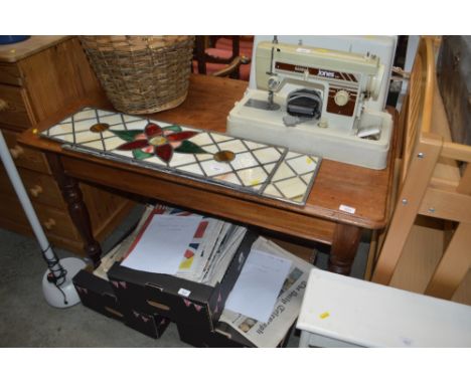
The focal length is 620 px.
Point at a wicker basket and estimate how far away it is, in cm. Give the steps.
Position in the image: (142, 69)
Endpoints: (90, 60), (188, 78)
Size in the image = √((188 - 90)² + (78 - 60)²) = 100 px
Actual size ≈ 30.6 cm
Distance = focal length · actual size / size in the image = 620 · 30.6 / 100 = 189.7 cm
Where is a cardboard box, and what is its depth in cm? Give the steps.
Position in the image: (178, 292)
Endpoints: (118, 298), (232, 285)
Size in the image = √((232 - 118)² + (298 - 285)²) = 115 px
Actual size ≈ 37.2 cm
Distance = focal length · actual size / size in the image = 620 · 37.2 / 115 = 200.6 cm
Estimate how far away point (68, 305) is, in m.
2.337
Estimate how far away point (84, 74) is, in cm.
222.0
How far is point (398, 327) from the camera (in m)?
1.687
